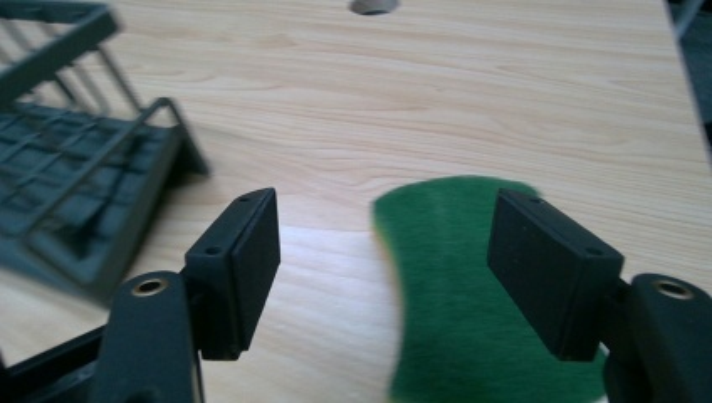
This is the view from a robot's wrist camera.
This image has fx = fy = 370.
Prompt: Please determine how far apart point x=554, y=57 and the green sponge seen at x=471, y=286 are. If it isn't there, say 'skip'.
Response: Approx. 222 millimetres

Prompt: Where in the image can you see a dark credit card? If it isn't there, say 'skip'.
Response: skip

